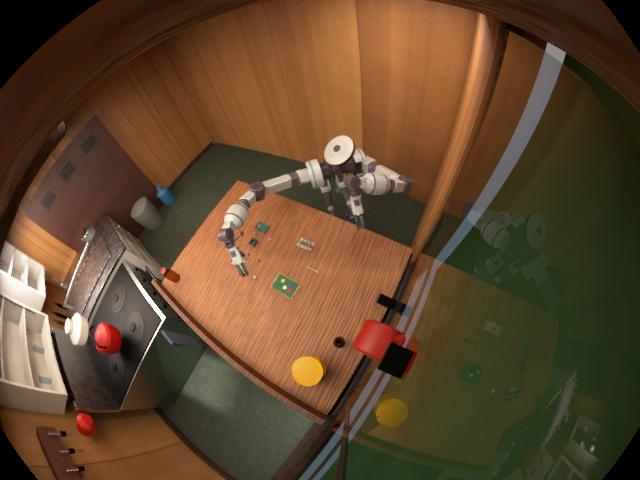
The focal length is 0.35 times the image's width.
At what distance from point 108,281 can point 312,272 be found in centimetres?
258.1

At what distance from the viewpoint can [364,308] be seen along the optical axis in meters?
1.410

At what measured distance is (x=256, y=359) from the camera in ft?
4.365

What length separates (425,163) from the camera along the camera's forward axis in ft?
7.331

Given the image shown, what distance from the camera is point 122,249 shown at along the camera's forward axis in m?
1.946

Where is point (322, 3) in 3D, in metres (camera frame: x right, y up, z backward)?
(0.022, 2.069, -1.160)

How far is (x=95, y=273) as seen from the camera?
5.985 ft

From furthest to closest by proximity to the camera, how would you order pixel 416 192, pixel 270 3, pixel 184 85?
pixel 184 85, pixel 416 192, pixel 270 3

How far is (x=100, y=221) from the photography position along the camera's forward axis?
235.4 cm

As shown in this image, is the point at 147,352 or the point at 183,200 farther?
the point at 183,200

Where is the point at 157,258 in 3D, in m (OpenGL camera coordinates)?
(-2.664, -0.303, -2.979)

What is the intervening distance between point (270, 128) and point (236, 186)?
59.22 inches

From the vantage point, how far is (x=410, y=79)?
4.960 feet

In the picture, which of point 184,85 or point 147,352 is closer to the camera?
point 147,352

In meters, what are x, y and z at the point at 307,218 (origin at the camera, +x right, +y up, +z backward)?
(-0.102, 0.175, -1.811)

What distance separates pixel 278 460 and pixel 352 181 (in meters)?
2.782

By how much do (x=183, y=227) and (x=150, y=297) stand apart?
1793 mm

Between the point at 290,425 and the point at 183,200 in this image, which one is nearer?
the point at 290,425

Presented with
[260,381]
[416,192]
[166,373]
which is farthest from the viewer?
[416,192]

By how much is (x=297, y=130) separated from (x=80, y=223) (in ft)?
12.605

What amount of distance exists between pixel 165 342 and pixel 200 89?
12.671 ft

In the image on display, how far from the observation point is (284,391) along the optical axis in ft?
3.898

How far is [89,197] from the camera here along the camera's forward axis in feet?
6.993
